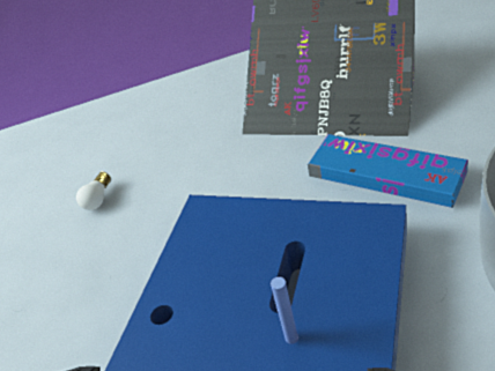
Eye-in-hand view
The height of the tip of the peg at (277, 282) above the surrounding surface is 1.9 inches.
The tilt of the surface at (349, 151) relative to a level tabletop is 0°.
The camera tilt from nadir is 49°.
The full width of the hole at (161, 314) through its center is 0.5 inches.
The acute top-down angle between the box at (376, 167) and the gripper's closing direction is 28°.
